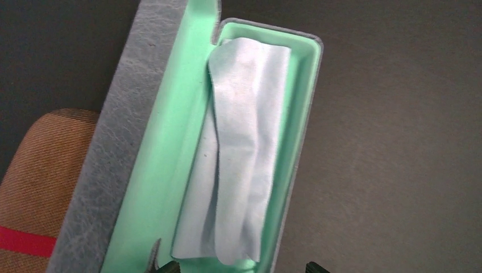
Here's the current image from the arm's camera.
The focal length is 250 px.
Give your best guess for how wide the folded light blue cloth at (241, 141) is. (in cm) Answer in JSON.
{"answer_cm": 4.7}
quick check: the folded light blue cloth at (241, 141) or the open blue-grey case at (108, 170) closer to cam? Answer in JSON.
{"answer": "open blue-grey case"}
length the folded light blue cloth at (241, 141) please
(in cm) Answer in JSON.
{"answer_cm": 13.0}
